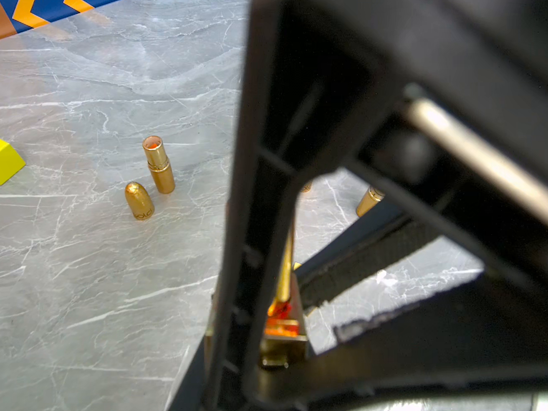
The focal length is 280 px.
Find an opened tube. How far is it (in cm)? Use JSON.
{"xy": [157, 165], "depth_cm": 25.1}
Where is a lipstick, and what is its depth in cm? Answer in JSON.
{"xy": [282, 327], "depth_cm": 6.8}
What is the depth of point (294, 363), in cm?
6.7
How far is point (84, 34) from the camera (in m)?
0.442
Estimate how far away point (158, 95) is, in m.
0.367
